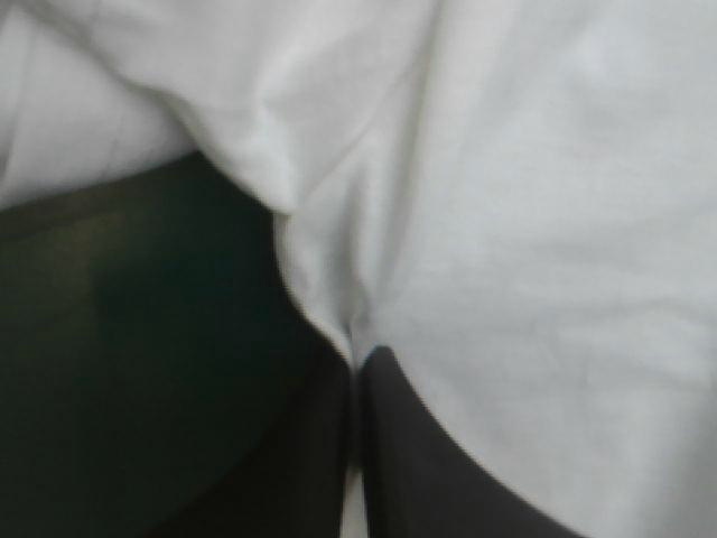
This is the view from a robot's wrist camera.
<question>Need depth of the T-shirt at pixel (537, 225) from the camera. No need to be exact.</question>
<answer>12 cm</answer>
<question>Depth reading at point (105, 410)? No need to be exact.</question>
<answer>12 cm</answer>
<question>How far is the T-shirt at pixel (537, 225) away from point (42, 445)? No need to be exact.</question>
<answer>12 cm</answer>
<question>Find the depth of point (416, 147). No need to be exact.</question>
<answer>11 cm</answer>
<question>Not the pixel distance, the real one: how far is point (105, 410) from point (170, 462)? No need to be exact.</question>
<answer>2 cm</answer>
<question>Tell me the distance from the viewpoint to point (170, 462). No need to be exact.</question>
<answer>13 cm</answer>
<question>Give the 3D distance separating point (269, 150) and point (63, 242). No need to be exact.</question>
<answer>4 cm</answer>
